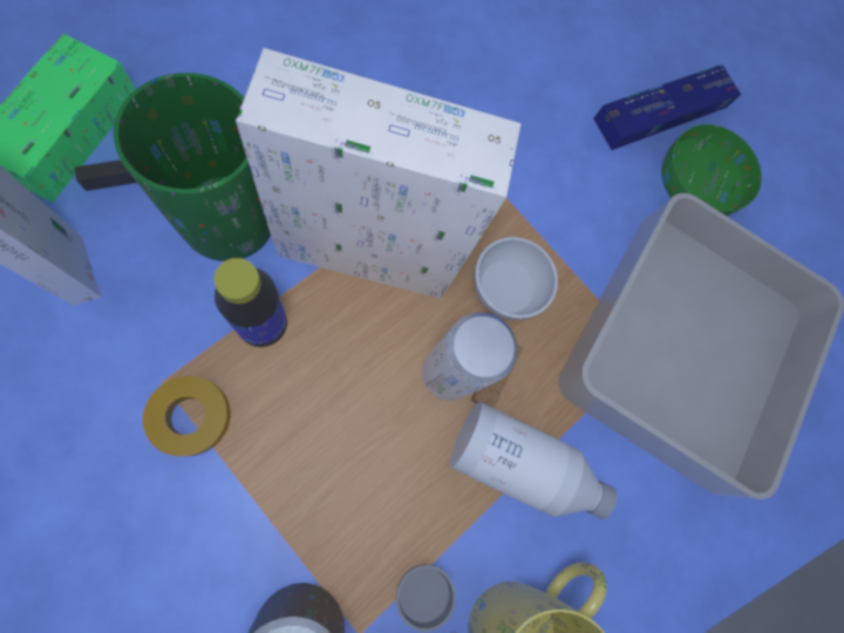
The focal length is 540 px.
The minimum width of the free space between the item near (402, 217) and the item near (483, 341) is 4.8 cm.
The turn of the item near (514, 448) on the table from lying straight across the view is 25 deg.
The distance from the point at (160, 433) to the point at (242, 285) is 16.8 cm.
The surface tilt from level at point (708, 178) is 0 deg.
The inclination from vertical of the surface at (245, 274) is 90 deg.
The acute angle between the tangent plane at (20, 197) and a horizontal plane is 90 deg.
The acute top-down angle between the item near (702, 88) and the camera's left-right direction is 25 deg.
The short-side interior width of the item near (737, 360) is 19.5 cm.
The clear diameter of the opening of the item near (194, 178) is 9.2 cm.
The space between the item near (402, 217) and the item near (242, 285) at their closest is 4.4 cm.
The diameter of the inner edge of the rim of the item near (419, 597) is 4.6 cm.
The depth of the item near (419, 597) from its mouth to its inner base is 1.2 cm.
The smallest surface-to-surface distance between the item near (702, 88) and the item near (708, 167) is 1.7 cm.
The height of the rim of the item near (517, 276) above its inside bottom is 3.0 cm.
